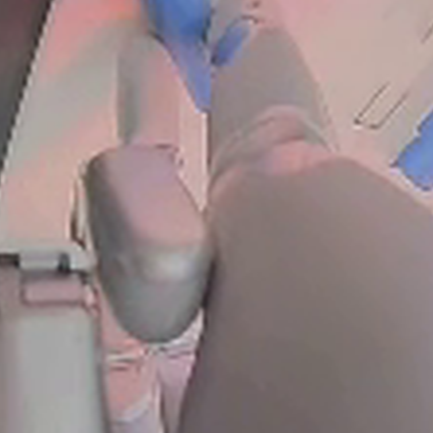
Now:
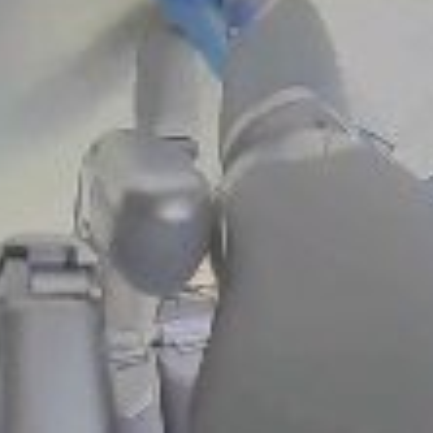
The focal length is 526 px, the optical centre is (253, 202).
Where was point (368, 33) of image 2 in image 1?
out of view
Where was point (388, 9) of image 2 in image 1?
out of view
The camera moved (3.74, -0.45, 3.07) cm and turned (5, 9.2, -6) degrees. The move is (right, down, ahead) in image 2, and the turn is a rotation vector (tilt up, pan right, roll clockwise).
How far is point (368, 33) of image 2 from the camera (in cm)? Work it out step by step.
In image 1: out of view, so can't triangulate
Depth by eye ≈ 17.2 cm
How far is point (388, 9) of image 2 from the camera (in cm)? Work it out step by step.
In image 1: out of view, so can't triangulate
Depth by eye ≈ 16.6 cm
